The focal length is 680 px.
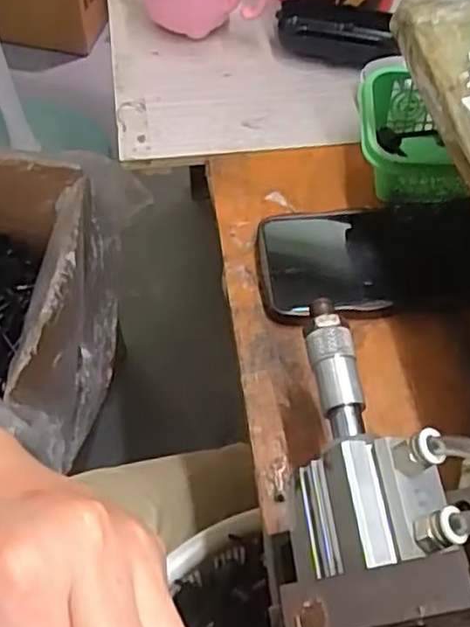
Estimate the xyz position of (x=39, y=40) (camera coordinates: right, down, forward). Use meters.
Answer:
(-0.450, -0.632, 1.563)

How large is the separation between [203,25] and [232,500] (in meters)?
0.398

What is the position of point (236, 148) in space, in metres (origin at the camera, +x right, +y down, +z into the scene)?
(0.001, -0.124, 0.503)

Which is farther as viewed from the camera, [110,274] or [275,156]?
[110,274]

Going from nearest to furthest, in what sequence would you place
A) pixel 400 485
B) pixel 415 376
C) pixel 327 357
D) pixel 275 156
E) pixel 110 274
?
pixel 400 485
pixel 327 357
pixel 415 376
pixel 275 156
pixel 110 274

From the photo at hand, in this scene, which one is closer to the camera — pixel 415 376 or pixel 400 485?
pixel 400 485

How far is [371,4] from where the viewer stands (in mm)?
560

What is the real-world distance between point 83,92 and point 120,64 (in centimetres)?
107.6

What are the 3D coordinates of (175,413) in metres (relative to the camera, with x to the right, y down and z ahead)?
(-0.091, 0.152, 1.060)

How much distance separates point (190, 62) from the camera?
0.547 m

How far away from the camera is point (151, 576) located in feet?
0.637

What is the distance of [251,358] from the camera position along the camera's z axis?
1.343 feet

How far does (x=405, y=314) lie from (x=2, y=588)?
12.13 inches

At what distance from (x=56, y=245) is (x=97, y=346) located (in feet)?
0.432

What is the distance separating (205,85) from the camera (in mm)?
536

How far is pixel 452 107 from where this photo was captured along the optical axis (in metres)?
0.339

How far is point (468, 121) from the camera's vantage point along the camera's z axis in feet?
1.086

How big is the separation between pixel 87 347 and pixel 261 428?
1.571ft

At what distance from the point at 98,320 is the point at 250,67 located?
388 mm

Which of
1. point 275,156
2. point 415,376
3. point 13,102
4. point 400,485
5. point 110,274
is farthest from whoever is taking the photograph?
point 13,102

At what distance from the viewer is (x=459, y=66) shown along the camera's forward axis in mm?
347

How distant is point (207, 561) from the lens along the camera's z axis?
53.8 cm

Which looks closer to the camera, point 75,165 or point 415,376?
point 415,376
